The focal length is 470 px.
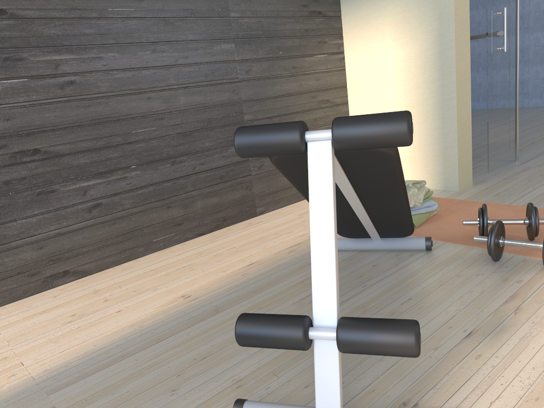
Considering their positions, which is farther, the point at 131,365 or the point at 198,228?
the point at 198,228

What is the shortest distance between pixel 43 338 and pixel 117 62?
1.39 m

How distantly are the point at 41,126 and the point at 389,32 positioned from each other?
90.7 inches

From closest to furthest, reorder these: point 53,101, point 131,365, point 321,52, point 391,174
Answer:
1. point 391,174
2. point 131,365
3. point 53,101
4. point 321,52

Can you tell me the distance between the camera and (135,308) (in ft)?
6.55

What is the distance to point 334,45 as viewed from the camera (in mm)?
3489

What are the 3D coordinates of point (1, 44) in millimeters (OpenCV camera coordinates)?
(-1194, -706, 2082)

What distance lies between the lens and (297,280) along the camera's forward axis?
6.81 feet

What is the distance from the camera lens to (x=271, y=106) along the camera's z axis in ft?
10.3

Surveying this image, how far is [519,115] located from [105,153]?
20.1 feet

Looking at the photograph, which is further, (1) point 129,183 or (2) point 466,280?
(1) point 129,183

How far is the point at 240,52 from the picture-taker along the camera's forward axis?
116 inches

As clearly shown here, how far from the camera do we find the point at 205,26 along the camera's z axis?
275 cm

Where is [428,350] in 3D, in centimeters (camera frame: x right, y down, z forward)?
(48, 45, 144)

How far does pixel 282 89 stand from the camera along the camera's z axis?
320 cm

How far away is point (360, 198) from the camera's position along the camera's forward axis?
1.62 metres

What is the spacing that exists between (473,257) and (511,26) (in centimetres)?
228

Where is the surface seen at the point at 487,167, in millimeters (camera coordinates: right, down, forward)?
(1722, -295, 3766)

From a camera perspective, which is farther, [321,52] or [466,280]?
[321,52]

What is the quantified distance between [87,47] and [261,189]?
1363 millimetres

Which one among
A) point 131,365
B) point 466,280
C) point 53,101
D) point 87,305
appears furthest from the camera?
point 53,101

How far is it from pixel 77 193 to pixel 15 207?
29cm

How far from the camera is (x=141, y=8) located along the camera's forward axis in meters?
2.48
